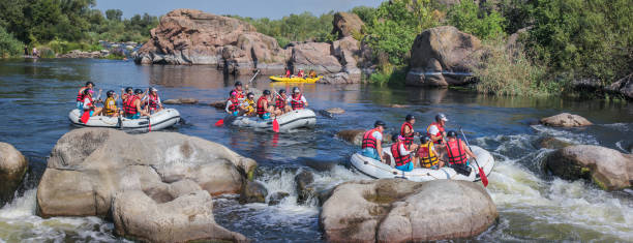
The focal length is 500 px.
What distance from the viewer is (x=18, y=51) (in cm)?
5522

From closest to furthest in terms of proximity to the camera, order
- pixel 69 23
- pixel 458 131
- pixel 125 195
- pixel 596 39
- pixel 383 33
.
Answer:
pixel 125 195 → pixel 458 131 → pixel 596 39 → pixel 383 33 → pixel 69 23

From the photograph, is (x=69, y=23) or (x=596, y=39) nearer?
(x=596, y=39)

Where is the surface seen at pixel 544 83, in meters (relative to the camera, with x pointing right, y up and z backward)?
(12.63, 2.12, -27.72)

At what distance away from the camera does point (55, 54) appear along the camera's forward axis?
198 ft

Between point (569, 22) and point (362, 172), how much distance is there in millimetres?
22411

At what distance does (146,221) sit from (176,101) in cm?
1560

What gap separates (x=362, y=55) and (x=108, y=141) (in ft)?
111

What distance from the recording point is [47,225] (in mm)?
8727

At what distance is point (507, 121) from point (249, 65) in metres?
29.5

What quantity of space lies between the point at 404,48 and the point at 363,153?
27.2m

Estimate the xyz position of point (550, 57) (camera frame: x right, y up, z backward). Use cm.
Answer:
(1341, 367, -2866)

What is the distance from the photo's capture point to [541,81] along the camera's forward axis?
27672 mm

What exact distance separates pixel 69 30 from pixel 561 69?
6156 centimetres

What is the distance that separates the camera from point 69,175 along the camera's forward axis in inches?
370

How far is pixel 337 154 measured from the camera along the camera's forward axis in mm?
13750

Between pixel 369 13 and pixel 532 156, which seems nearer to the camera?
pixel 532 156

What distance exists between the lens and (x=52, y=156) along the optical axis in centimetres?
973

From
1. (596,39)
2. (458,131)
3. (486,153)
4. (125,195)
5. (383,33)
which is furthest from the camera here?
(383,33)

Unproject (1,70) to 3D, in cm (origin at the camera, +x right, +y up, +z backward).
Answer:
(-2312, 372, -3675)

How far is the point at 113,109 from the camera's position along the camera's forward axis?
16.5 meters

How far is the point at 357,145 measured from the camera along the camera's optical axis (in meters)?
14.8

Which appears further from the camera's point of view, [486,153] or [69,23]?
[69,23]
